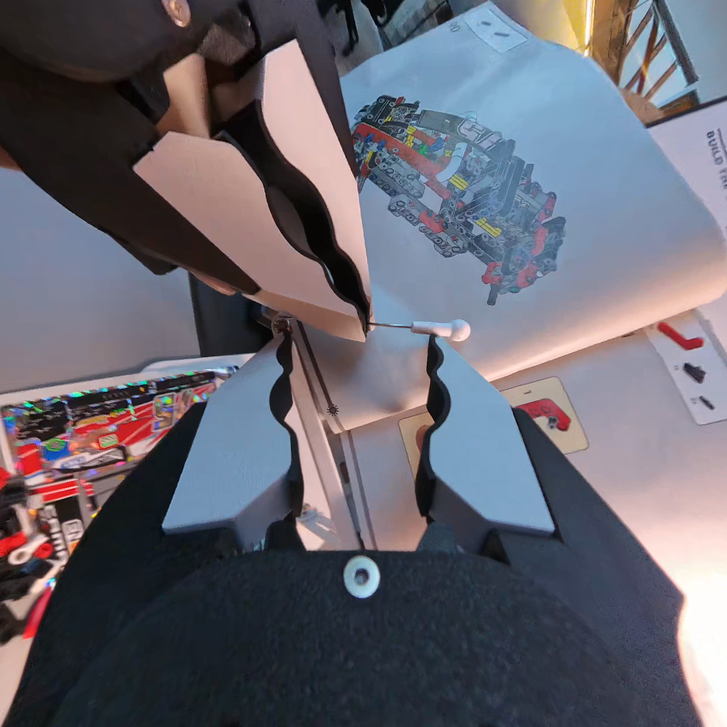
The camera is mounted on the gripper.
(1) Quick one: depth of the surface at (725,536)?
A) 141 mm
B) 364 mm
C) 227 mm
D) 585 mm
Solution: A
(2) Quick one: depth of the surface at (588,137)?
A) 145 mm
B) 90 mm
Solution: A
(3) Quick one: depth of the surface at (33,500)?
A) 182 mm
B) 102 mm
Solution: A
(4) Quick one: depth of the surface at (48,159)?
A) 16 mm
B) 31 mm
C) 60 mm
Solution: C
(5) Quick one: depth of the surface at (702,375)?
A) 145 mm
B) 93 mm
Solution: A
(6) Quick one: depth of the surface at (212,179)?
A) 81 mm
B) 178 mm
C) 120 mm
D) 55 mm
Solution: A
